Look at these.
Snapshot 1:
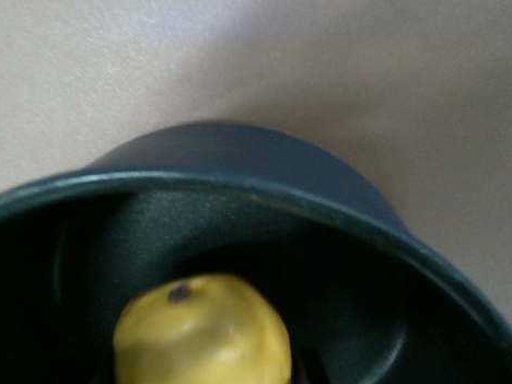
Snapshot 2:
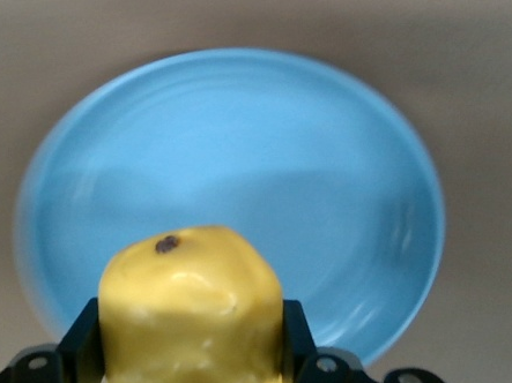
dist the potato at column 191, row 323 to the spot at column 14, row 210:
0.15 m
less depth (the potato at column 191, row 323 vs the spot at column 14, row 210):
the potato at column 191, row 323
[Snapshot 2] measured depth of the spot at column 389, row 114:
0.20 m
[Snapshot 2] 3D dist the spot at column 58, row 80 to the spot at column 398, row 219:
0.18 m
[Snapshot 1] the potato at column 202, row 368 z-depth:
0.12 m
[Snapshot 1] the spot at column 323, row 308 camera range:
0.17 m
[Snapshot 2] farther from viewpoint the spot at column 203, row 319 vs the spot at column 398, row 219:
the spot at column 398, row 219
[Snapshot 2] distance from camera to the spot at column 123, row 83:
0.18 m
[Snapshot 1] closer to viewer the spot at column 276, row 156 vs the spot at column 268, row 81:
the spot at column 276, row 156
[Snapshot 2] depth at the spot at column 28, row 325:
0.26 m
